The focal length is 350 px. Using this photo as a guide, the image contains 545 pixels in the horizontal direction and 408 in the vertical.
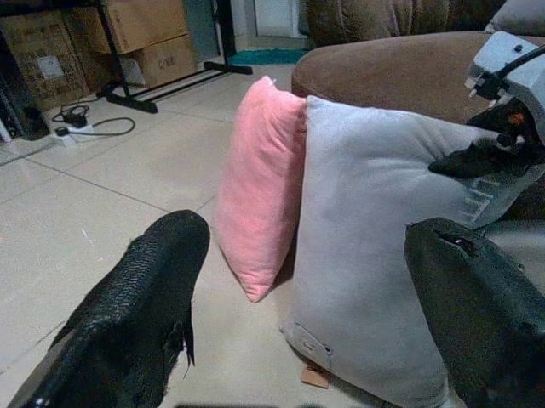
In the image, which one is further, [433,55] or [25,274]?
[25,274]

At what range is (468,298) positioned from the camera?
7.1 centimetres

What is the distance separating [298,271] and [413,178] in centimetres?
22.8

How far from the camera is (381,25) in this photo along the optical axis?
74.5 cm

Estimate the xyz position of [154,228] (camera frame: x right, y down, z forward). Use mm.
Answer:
(-31, 6, 87)

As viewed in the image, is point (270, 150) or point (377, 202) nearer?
point (377, 202)

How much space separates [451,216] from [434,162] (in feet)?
0.19

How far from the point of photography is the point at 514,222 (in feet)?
1.18

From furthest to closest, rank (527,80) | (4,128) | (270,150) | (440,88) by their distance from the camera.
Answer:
(4,128) > (270,150) > (440,88) > (527,80)

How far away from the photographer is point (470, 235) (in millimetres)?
80

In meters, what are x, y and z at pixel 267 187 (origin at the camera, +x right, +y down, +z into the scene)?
(-0.018, -0.027, 0.614)

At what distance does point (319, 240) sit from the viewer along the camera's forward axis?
465 millimetres

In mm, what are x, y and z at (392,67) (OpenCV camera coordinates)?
(172, -203, 521)

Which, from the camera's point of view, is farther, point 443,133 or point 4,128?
point 4,128

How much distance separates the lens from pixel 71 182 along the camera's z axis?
3.644ft

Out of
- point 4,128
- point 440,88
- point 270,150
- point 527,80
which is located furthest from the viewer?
point 4,128

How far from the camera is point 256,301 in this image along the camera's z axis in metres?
0.69

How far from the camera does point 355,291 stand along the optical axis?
17.26 inches

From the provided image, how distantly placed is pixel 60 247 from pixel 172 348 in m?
0.94

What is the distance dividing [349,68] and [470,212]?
0.32 metres

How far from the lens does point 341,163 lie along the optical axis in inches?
16.83

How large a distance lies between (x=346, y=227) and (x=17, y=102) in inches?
58.96

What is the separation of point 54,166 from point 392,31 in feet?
3.79
